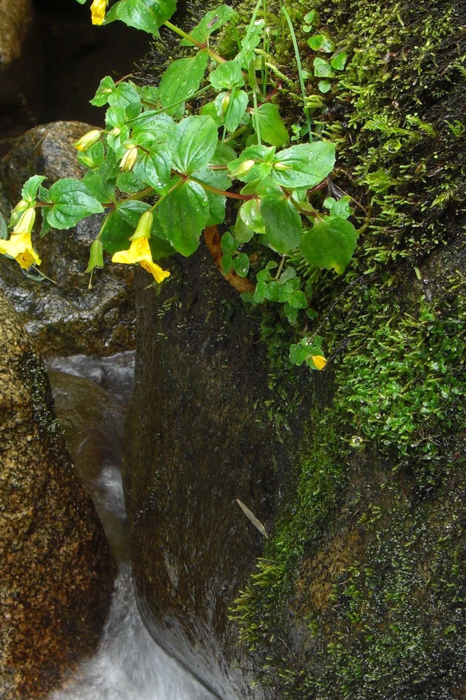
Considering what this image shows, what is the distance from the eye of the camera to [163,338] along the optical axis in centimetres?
311

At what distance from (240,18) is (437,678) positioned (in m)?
1.96

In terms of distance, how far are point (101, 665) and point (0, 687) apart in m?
0.43

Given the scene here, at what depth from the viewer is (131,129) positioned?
2229 mm

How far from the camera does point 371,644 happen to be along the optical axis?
2272 mm

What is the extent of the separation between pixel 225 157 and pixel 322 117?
1.24 feet

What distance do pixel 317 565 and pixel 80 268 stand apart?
2961 mm

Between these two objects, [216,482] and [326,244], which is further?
[216,482]

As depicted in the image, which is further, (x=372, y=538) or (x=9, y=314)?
(x=9, y=314)

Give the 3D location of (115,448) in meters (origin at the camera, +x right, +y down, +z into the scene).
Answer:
(-0.58, 0.48, 4.35)

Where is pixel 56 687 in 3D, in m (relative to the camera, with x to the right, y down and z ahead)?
(-0.63, 1.20, 3.19)

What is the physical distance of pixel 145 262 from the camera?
6.77 ft

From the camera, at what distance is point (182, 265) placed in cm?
292

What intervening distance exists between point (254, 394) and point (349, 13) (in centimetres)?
116

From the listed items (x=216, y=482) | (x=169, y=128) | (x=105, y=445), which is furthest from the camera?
(x=105, y=445)

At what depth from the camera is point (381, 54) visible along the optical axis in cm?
247

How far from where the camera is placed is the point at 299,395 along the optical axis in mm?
2574

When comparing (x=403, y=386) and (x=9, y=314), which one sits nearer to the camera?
(x=403, y=386)

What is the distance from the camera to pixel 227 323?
279 cm

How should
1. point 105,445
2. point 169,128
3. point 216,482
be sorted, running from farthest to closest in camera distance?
point 105,445
point 216,482
point 169,128

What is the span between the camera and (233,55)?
8.87ft

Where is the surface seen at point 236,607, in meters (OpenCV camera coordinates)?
(0.01, 0.76, 2.67)

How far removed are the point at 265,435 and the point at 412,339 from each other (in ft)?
2.10
